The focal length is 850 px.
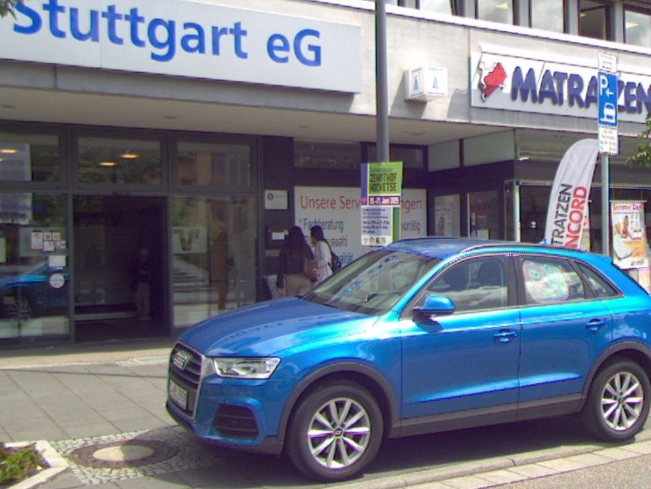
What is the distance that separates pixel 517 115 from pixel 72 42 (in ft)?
22.4

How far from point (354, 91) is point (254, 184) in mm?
2888

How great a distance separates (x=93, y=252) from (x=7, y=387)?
9.51m

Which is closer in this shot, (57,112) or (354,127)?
(57,112)

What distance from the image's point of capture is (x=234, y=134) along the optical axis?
1405 cm

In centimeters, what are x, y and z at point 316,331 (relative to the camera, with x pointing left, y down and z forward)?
(5, 56, 580)

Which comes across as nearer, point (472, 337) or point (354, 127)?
point (472, 337)

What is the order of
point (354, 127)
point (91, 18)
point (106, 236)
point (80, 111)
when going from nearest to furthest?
point (91, 18) → point (80, 111) → point (354, 127) → point (106, 236)

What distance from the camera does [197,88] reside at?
10.9m

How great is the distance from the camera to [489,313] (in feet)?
20.9

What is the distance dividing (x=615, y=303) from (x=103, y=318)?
11150mm

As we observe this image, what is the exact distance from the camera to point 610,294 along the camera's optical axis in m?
6.87

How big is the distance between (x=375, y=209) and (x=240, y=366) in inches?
138

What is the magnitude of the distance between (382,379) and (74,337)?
7.21m

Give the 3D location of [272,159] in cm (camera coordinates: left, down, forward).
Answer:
(86, -136, 1437)

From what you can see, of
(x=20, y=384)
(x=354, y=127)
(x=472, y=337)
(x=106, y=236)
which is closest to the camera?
(x=472, y=337)

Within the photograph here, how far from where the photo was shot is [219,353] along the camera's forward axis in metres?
5.98

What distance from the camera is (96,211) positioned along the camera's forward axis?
69.6 feet

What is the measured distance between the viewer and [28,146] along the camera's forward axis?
15638mm

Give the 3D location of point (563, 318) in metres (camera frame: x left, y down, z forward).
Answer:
(-1.89, 0.57, 6.64)

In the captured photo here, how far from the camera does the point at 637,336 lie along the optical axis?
6938 mm

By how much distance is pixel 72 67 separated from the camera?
33.6 feet

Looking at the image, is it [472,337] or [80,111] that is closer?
[472,337]
